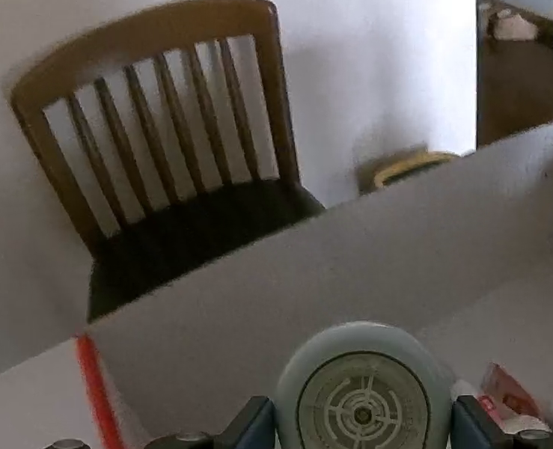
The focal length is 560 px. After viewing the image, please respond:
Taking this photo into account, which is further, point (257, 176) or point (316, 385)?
point (257, 176)

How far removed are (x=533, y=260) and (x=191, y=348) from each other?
0.20 meters

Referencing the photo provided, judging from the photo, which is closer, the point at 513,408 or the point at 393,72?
the point at 513,408

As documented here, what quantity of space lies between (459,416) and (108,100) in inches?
32.62

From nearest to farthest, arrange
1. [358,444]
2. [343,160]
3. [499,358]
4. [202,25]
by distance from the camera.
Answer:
[358,444]
[499,358]
[202,25]
[343,160]

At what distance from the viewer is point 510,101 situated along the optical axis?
6.019 ft

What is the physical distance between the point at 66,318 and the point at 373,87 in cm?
73.7

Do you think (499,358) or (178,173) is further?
(178,173)

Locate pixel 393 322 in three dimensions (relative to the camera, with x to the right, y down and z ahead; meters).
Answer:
(0.060, 0.051, 0.285)

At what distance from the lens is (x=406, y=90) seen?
3.503ft

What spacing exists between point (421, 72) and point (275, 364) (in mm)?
919

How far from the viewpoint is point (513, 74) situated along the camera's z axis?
197.6cm

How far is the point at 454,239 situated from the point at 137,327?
15.6 centimetres

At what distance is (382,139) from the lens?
3.650 ft

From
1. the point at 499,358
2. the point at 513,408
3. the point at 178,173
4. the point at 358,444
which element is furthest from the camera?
the point at 178,173

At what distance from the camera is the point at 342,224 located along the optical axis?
0.786 ft

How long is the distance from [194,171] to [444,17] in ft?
1.83

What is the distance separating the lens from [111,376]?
0.757ft

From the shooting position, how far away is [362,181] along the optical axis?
3.754ft

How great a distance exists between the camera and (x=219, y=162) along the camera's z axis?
37.56 inches

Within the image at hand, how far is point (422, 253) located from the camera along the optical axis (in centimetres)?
26.6

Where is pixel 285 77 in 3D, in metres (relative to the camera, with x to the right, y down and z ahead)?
(0.010, -0.238, 0.890)

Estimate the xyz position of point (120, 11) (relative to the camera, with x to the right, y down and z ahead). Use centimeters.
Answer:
(-24.2, -32.1, 78.7)
